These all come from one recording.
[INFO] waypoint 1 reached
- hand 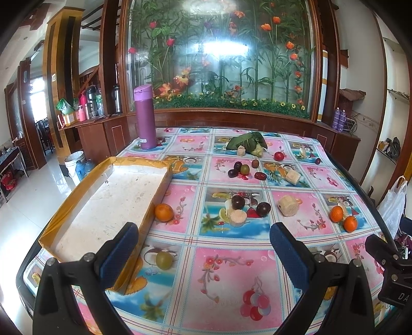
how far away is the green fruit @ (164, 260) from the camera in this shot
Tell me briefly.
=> It's 18.6 centimeters away.
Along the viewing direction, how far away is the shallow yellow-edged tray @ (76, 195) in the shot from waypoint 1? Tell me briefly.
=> 26.0 centimeters, roughly.
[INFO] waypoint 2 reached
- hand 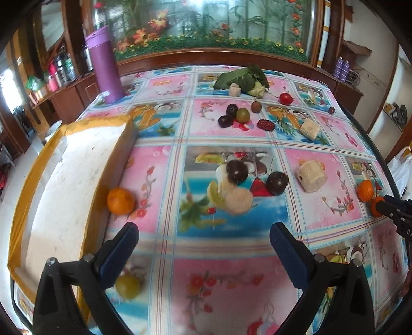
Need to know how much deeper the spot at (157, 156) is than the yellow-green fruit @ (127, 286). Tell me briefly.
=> Approximately 11.0 centimeters.
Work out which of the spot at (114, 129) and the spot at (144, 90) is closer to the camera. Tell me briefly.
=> I'd say the spot at (114, 129).
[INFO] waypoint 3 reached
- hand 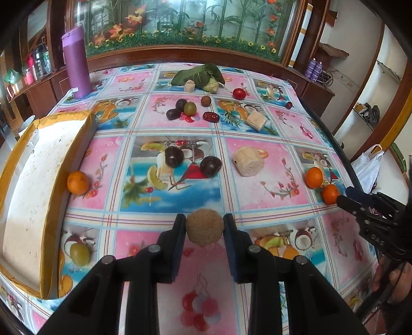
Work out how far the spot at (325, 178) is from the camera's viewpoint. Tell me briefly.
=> 24.3 centimeters or so.
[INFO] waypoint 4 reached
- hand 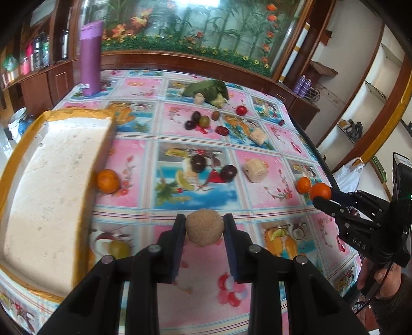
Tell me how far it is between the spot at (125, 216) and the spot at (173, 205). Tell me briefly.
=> I get 6.5 centimeters.
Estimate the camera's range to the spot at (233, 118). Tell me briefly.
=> Somewhere near 39.4 centimeters.
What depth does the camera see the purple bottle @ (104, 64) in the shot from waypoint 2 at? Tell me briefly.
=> 25.4 centimeters.
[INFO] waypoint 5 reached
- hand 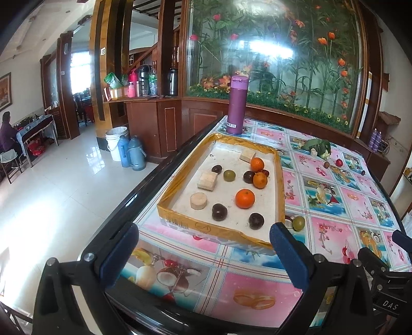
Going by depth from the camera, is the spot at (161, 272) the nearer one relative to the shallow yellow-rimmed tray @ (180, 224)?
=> Yep
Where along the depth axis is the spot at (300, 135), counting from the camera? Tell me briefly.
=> The spot at (300, 135) sits about 59.1 centimeters away.
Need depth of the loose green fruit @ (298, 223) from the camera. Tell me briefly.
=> About 22.6 centimeters.
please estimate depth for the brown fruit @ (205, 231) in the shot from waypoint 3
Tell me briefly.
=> 11.0 centimeters, roughly.
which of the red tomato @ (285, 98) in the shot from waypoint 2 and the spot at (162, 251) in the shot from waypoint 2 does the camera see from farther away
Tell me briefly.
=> The red tomato @ (285, 98) in the shot from waypoint 2 is the farther one.
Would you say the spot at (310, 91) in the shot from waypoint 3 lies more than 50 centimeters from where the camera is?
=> Yep
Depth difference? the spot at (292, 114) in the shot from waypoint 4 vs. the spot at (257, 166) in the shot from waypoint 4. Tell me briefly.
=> Roughly 102.8 centimeters.
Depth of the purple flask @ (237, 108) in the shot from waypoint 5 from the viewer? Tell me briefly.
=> I'd say 51.6 centimeters.
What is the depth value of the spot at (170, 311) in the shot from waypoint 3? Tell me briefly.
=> 11.0 centimeters, roughly.
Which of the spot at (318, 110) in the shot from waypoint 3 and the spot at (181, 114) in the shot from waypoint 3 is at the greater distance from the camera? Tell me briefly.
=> The spot at (318, 110) in the shot from waypoint 3, I'd say.
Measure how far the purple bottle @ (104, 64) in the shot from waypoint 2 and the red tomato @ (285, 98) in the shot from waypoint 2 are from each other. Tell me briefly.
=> I get 43.9 centimeters.
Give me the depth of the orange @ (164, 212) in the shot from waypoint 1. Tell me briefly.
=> Roughly 25.4 centimeters from the viewpoint.
